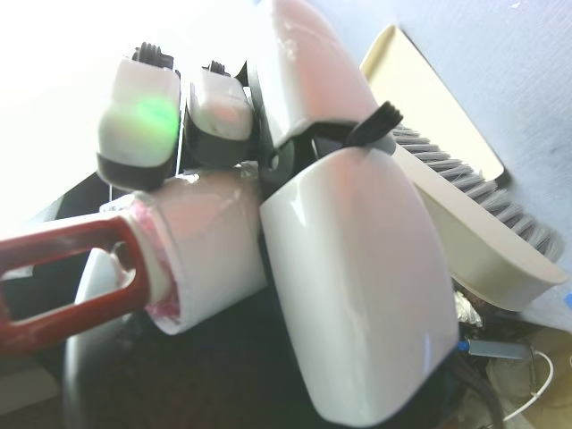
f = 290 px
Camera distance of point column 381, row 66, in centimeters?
It's 32.8cm away.
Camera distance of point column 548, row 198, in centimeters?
It's 23.5cm away.
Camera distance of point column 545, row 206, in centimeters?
It's 24.2cm away.
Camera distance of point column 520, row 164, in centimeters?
It's 23.9cm away.
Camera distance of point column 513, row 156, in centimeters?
It's 24.0cm away.
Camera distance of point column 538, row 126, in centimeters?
It's 20.4cm away.
